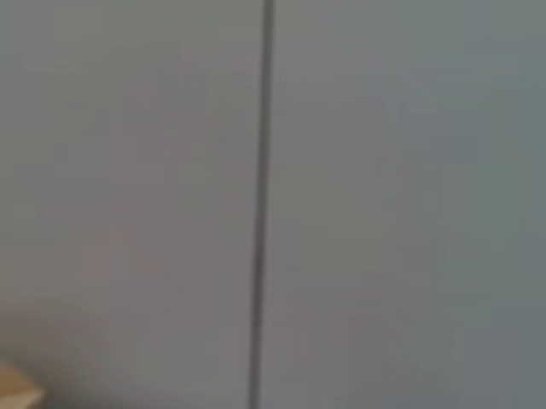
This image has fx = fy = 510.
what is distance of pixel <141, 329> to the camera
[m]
0.40 metres or so.
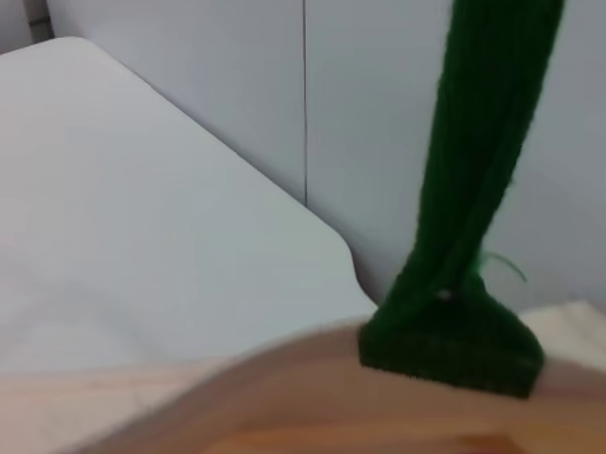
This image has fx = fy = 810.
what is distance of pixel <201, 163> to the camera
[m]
0.57 metres or so.
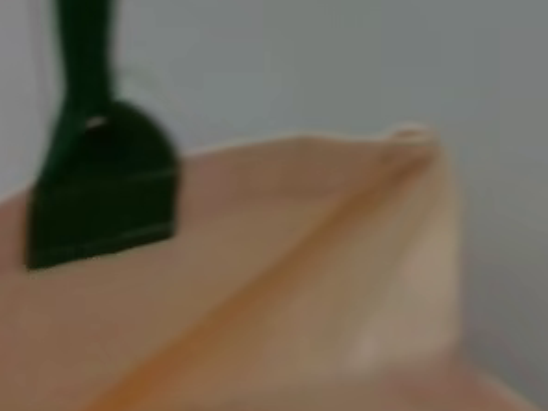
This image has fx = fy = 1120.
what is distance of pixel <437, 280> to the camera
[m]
0.45 metres or so.
